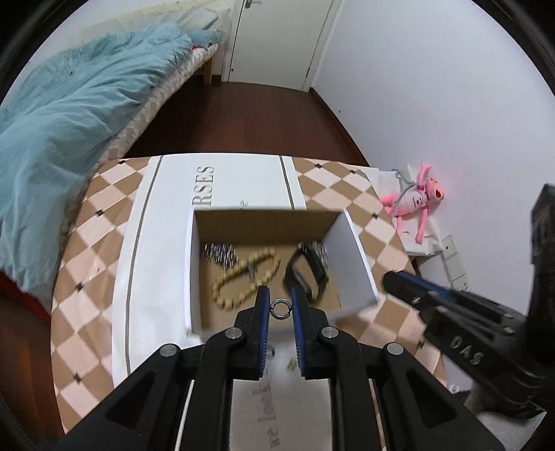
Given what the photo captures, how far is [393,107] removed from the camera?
34.31 inches

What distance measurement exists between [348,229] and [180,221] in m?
0.216

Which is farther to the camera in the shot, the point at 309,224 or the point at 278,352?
the point at 309,224

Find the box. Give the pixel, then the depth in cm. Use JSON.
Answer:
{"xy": [354, 257], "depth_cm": 22.7}

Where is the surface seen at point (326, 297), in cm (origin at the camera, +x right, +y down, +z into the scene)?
(5.9, 7.6, 25.4)

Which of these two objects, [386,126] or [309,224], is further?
[386,126]

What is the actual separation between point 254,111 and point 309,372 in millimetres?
1656

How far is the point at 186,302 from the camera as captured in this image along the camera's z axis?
0.493 feet

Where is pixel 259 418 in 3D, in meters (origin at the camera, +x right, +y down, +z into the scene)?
(-0.021, 0.190, 0.160)

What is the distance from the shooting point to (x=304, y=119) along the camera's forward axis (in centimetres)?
148.9

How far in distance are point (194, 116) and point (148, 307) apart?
1.419m

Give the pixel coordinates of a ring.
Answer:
[279,309]

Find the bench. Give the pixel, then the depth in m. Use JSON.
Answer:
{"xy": [101, 243], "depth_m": 0.215}

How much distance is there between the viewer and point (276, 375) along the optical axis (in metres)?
0.192

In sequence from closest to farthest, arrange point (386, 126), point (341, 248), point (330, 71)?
point (341, 248)
point (386, 126)
point (330, 71)

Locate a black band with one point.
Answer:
(309, 274)

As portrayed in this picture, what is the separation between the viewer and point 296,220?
0.246 m

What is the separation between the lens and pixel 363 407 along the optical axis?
0.038m

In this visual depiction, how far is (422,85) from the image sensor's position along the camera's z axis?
64.2 centimetres

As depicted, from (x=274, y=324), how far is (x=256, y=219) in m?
0.112

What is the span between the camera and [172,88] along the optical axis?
0.594 metres
